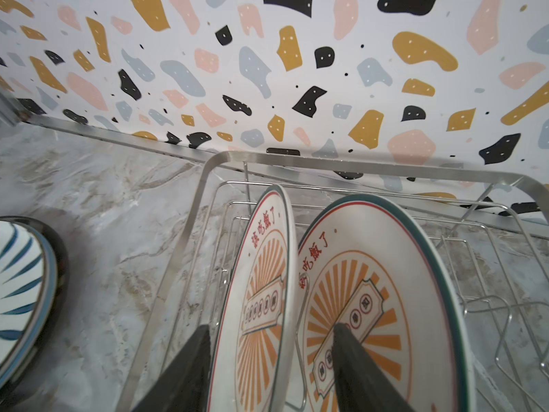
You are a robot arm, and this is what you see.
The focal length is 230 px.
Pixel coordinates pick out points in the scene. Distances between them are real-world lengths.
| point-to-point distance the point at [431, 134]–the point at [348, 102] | 110 mm. |
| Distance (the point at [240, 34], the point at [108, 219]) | 277 mm. |
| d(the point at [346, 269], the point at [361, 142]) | 204 mm. |
